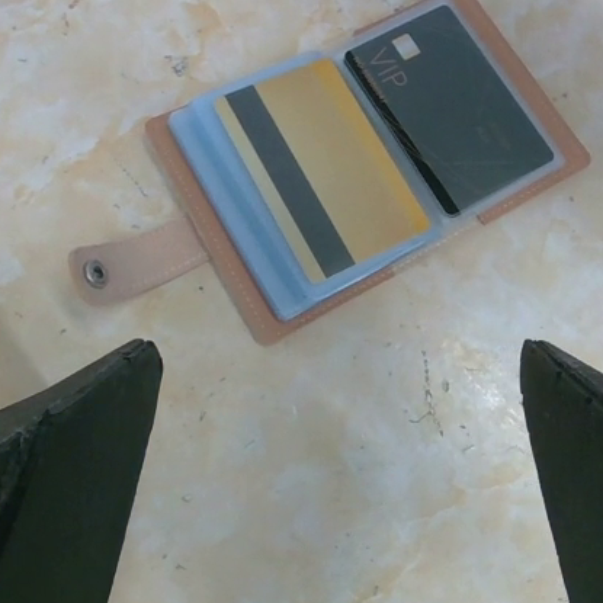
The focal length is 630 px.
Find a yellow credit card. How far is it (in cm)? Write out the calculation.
Pixel: (320, 163)
Edge pixels: (273, 78), (372, 256)
Size in pixels = sqrt((372 - 273)^2 + (256 - 78)^2) = 204 px
Real size: about 8.4 cm
Depth = focal length * real size / size in pixels = 630 * 8.4 / 204 = 25.9 cm
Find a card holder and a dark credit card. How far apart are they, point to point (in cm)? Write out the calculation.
Card holder: pixel (366, 148), depth: about 25.1 cm
Dark credit card: pixel (456, 119), depth: about 26.3 cm
Gap across the image: about 4.1 cm
Depth gap = 26.3 - 25.1 = 1.2 cm
Distance = sqrt(gap across the image^2 + depth gap^2) = sqrt(4.1^2 + 1.2^2) = 4.3 cm
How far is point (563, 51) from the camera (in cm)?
28.8
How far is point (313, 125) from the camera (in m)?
0.251
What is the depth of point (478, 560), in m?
0.224
